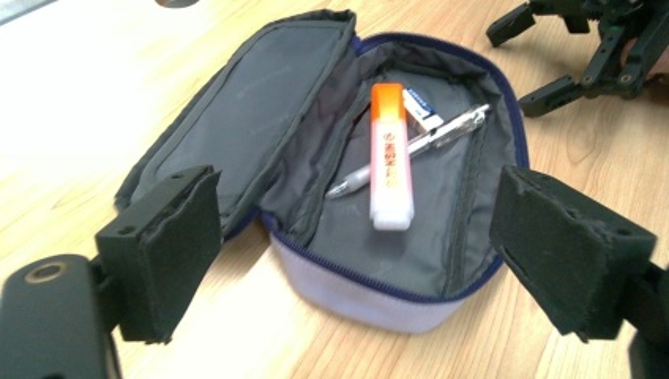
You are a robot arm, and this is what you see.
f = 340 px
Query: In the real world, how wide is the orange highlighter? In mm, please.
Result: about 23mm
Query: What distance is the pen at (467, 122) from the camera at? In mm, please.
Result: about 255mm
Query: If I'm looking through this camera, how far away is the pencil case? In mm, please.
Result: about 224mm
